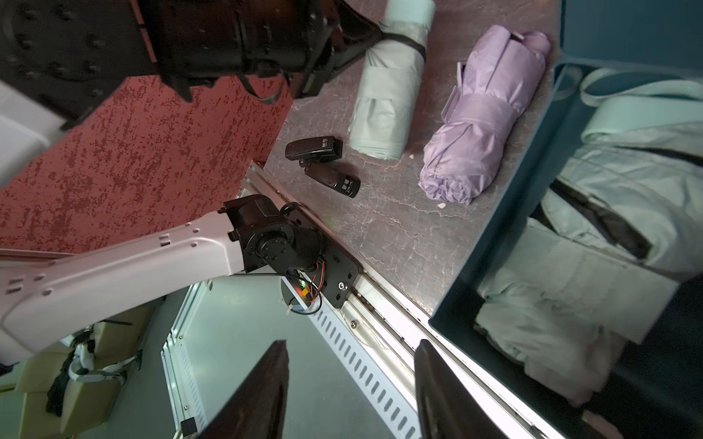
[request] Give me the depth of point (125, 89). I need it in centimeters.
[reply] ~41.2 cm
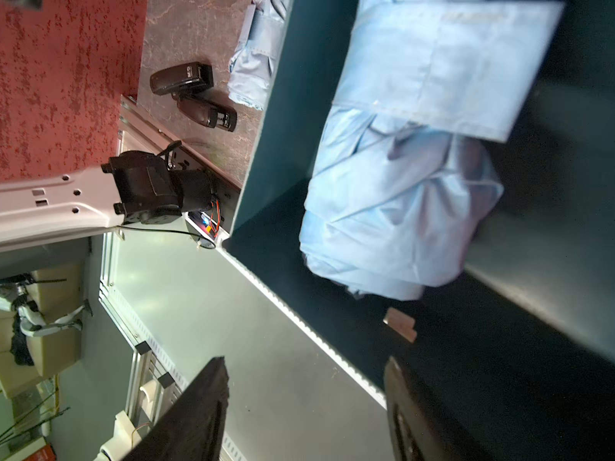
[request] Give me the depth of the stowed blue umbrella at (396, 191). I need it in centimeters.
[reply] ~9.1 cm
